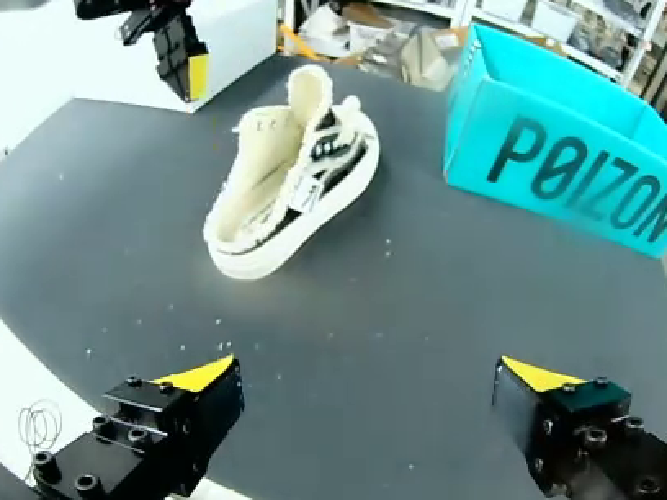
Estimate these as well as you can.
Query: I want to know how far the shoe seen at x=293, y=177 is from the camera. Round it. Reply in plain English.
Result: Estimated at 12 inches.
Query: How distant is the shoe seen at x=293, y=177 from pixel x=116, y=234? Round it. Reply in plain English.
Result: ~9 inches
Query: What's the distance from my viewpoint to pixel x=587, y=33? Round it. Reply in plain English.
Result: That's 56 inches.
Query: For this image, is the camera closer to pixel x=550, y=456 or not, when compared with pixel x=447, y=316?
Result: Yes.
